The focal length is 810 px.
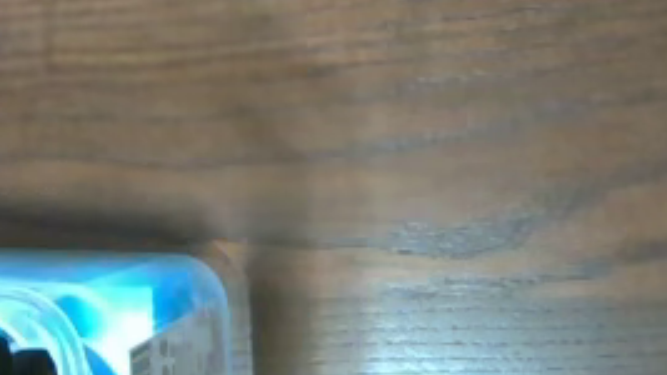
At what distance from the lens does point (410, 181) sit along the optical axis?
26.7cm

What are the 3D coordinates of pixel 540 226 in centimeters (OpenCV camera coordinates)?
(6.6, 1.2, 25.3)

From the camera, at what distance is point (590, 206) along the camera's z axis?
0.247 m

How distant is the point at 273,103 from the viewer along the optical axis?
0.282 metres

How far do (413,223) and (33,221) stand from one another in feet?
0.478

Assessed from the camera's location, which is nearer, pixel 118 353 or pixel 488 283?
pixel 118 353

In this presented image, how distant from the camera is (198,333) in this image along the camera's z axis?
0.894 ft

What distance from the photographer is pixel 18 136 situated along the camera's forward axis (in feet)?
1.050

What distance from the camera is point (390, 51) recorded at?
0.265m

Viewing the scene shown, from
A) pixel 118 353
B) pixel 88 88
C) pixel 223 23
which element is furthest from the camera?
pixel 88 88

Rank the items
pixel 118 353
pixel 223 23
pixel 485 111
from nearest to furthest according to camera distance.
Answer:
pixel 118 353
pixel 485 111
pixel 223 23

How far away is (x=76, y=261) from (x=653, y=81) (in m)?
0.202

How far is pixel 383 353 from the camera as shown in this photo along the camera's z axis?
277 mm

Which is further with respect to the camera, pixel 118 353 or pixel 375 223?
pixel 375 223

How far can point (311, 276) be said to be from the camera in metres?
0.284

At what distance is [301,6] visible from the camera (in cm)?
27.5

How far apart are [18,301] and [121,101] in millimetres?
92

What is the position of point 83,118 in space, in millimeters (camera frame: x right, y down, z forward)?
(-89, -26, 309)

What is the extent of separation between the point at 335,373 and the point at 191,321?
0.172ft

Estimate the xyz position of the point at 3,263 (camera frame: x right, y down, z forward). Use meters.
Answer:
(-0.110, 0.025, 0.296)

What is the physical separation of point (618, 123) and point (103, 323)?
0.160m

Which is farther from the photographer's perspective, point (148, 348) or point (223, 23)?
point (223, 23)
